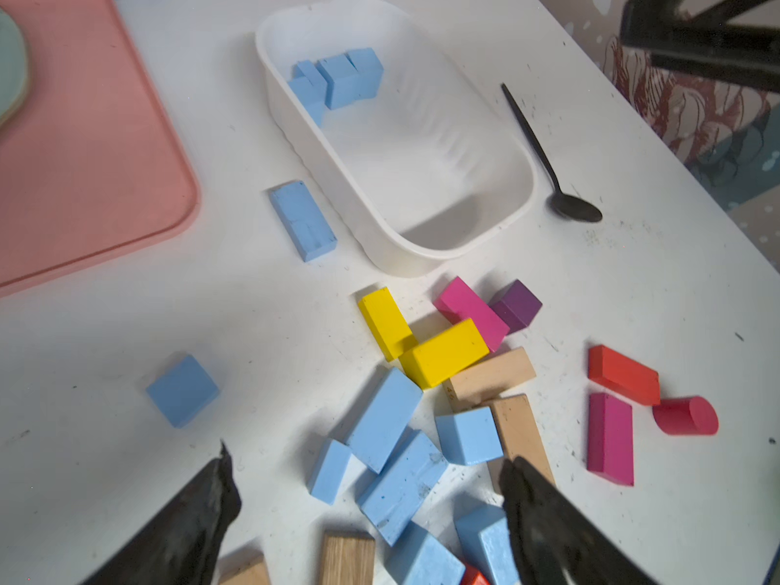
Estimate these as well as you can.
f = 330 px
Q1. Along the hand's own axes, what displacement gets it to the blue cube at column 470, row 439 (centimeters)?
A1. Right 6.9 cm, down 9.5 cm and forward 8.8 cm.

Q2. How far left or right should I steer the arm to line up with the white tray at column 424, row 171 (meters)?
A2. Right 0.060 m.

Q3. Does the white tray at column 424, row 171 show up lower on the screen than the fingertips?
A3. No.

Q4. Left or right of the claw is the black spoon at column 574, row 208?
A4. Right.

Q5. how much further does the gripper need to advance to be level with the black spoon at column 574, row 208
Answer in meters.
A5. Approx. 0.283 m.

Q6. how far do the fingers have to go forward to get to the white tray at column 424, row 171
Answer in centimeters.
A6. Approx. 28.3 cm.

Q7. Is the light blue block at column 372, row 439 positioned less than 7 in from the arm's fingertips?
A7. Yes.

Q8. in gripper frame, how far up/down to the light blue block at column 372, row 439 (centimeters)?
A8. Down 9.5 cm.

